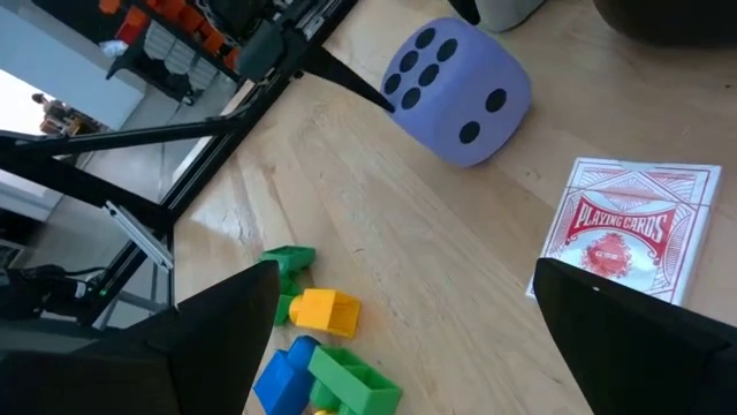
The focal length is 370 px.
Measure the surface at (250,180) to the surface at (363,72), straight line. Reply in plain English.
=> From the surface at (250,180) to the surface at (363,72) it is 22.6 cm.
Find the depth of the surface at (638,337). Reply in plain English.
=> The z-distance from the camera to the surface at (638,337) is 6.9 cm.
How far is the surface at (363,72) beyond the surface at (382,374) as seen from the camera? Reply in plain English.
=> The depth offset of the surface at (363,72) relative to the surface at (382,374) is 20.8 cm.
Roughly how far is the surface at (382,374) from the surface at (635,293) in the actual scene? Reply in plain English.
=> The 3D distance between the surface at (382,374) and the surface at (635,293) comes to 21.7 cm.
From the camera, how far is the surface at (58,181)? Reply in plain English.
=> The picture puts the surface at (58,181) at a depth of 55.1 cm.
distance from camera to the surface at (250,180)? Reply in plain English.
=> The distance from the camera to the surface at (250,180) is 54.8 cm.
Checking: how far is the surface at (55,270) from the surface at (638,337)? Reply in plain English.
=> The distance separating the surface at (55,270) and the surface at (638,337) is roughly 87.4 cm.
